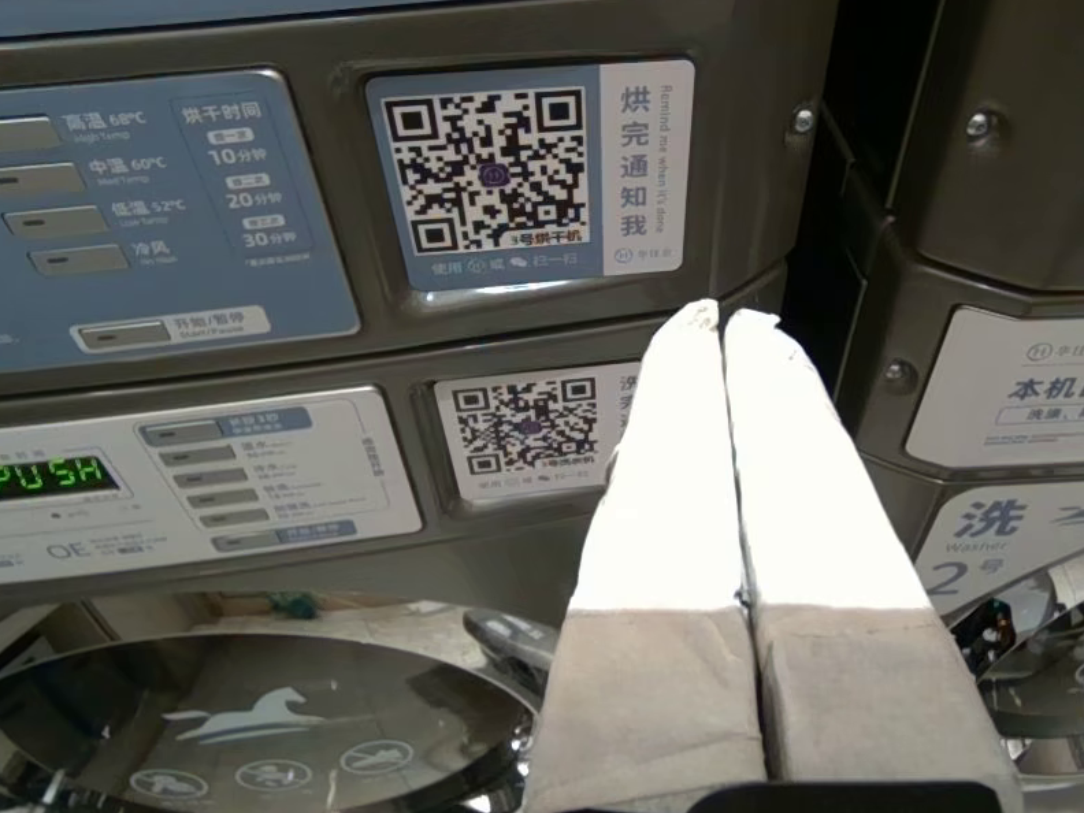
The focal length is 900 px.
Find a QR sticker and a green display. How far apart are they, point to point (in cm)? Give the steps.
QR sticker: at (528, 177), depth ~ 29.8 cm
Green display: at (22, 478), depth ~ 36.5 cm
Difference across the image ~ 24.0 cm
Depth difference = 36.5 - 29.8 = 6.7 cm
Distance = sqrt(difference across the image**2 + depth difference**2) = sqrt(24.0**2 + 6.7**2) = 24.9 cm
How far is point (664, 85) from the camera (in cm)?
28.0
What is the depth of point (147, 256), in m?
0.29
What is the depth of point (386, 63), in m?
0.26
